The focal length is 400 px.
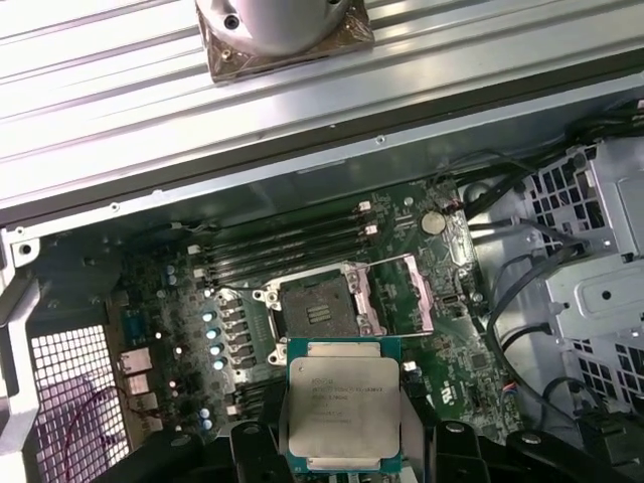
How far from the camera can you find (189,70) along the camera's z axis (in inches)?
15.17

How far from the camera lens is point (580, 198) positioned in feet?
0.94

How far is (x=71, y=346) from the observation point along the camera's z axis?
267 millimetres

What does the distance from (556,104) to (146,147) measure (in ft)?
1.11

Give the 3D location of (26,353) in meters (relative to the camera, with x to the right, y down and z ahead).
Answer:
(-0.158, 0.058, 0.213)

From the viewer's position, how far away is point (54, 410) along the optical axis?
0.24 meters

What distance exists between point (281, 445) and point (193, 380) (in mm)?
234

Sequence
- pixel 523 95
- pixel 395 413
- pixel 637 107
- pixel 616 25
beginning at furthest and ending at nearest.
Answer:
pixel 616 25 → pixel 637 107 → pixel 523 95 → pixel 395 413

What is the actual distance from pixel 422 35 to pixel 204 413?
15.53 inches

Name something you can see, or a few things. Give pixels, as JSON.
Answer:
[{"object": "cpu cover", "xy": [418, 283]}]

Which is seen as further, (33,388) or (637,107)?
(637,107)

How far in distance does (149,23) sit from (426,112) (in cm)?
32.7

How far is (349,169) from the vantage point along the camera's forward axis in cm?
26.4

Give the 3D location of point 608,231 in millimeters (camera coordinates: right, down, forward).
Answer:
(195, -9, 266)

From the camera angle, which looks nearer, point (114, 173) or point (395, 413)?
point (395, 413)

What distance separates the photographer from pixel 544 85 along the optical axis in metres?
0.20

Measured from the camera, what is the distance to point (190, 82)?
38.5 centimetres

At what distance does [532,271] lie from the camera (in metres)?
0.28
